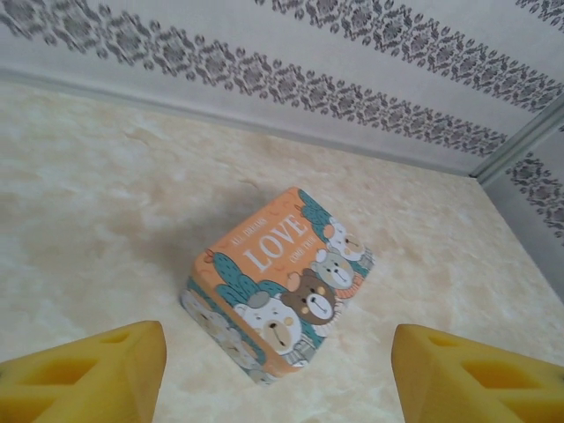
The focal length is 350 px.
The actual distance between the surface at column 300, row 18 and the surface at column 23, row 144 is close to 15.2 in.
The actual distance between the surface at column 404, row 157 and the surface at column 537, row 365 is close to 29.2 in.
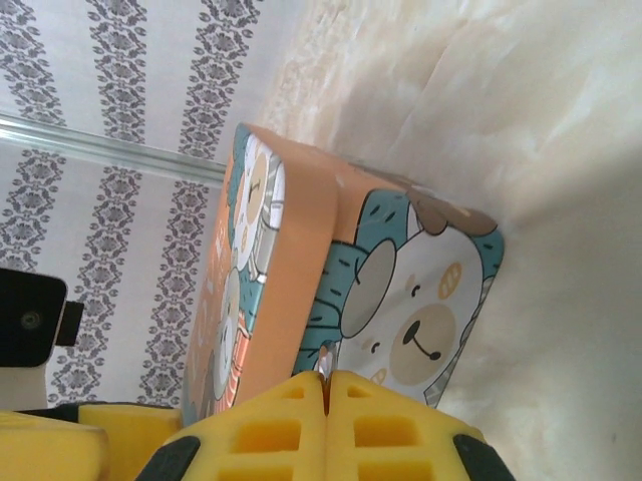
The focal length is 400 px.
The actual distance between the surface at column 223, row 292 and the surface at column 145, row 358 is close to 25.4 in.
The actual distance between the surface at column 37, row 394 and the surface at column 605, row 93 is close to 9.4 in.
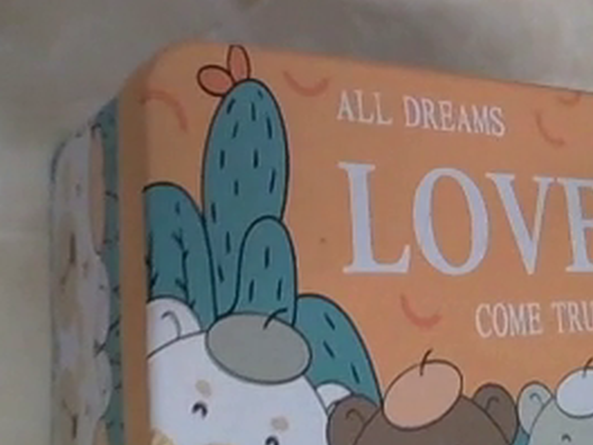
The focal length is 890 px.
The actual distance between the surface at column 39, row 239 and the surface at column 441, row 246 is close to 4.1 in.
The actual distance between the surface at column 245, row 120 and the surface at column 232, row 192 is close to 0.6 in.
